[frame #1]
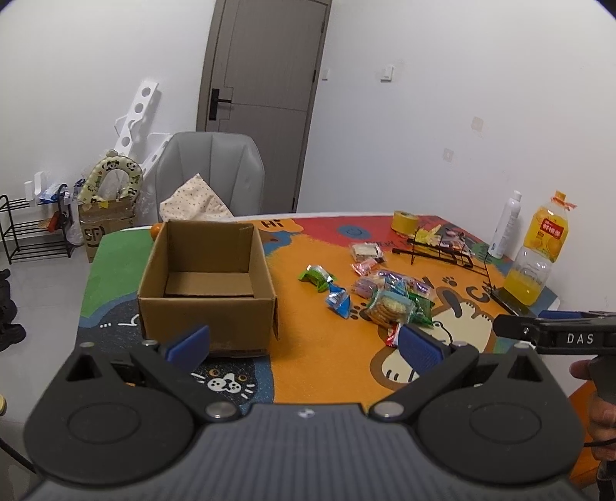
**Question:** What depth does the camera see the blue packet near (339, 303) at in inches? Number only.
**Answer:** 18.1

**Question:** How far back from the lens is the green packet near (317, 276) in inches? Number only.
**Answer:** 20.2

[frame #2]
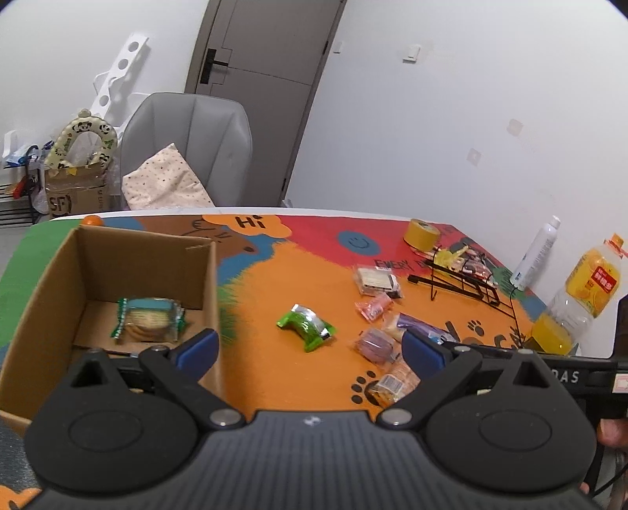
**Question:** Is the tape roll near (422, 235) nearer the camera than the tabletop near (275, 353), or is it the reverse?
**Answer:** tabletop

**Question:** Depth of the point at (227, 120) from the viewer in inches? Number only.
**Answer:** 36.6

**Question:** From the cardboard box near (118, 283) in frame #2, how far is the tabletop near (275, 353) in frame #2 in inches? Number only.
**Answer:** 7.7

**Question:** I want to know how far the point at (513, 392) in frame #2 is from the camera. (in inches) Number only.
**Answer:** 2.3

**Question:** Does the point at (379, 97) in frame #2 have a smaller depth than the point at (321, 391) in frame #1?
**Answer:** no

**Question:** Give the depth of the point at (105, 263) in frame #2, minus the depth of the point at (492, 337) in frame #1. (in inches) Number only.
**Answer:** -7.9

